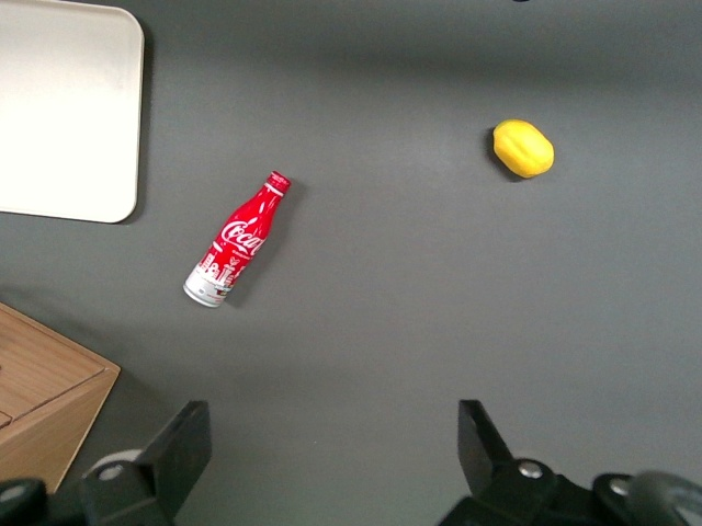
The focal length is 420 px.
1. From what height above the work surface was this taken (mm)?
approx. 561 mm
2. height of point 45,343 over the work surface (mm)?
approx. 38 mm
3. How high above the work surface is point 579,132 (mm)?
approx. 0 mm
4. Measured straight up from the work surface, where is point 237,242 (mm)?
approx. 52 mm
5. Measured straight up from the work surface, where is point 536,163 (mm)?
approx. 42 mm
